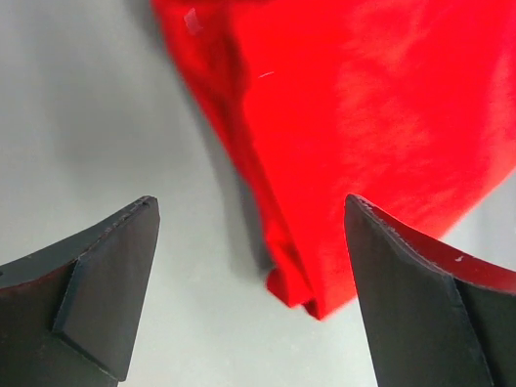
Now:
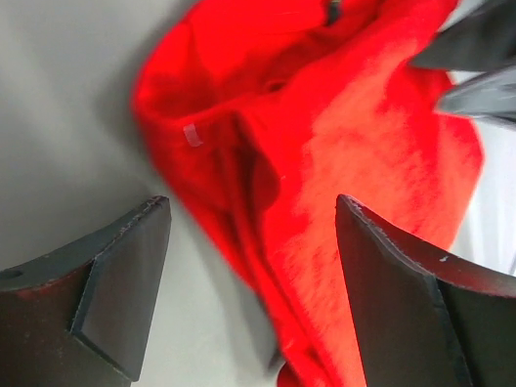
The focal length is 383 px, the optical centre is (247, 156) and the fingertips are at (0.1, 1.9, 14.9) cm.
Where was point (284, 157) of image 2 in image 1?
[268, 61]
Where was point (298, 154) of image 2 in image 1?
[289, 63]
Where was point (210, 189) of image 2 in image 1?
[210, 74]
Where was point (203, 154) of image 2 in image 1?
[202, 44]
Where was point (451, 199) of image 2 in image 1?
[489, 157]
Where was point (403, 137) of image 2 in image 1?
[436, 79]
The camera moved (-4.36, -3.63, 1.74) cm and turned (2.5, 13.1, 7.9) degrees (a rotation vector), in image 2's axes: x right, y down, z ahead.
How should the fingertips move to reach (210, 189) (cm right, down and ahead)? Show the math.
Match in image 1: (210, 74)
Lens distortion: small
Without the rotation = (210, 74) rotated by (-2.5, -13.1, -7.9) degrees = (108, 100)
Disparity in x = 108 - 210 = -102 px
Pixels from centre = 108 - 247 = -139 px
Depth = (focal length * move right - pixels from centre * move ahead) / disparity = (383 * (-4.36) - (-139) * 1.74) / (-102) = (-1669.88 - (-241.86)) / (-102) = -1428.02 / (-102) = 14.0 cm
Right of the camera = (x - centre x) * depth / focal length = (210 - 247) * 14.0 / 383 = -1.4 cm
Down from the camera = (y - centre y) * depth / focal length = (189 - 156) * 14.0 / 383 = 1.2 cm
Offset = (right, down, depth) - fingertips = (-1.4, 1.2, 14.0) - (0.1, 1.9, 14.9) = (-1.5, -0.7, -0.9) cm
Between the fingers? maybe
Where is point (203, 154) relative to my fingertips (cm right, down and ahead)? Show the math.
Match in image 1: (202, 44)
Lens distortion: small
Without the rotation = (202, 44) rotated by (-2.5, -13.1, -7.9) degrees = (95, 70)
Disparity in x = 95 - 203 = -108 px
Pixels from centre = 95 - 247 = -152 px
Depth = (focal length * move right - pixels from centre * move ahead) / disparity = (383 * (-4.36) - (-152) * 1.74) / (-108) = (-1669.88 - (-264.48)) / (-108) = -1405.4 / (-108) = 13.0 cm
Right of the camera = (x - centre x) * depth / focal length = (203 - 247) * 13.0 / 383 = -1.5 cm
Down from the camera = (y - centre y) * depth / focal length = (154 - 156) * 13.0 / 383 = -0.1 cm
Offset = (right, down, depth) - fingertips = (-1.5, -0.1, 13.0) - (0.1, 1.9, 14.9) = (-1.6, -2.0, -1.9) cm
Between the fingers? no
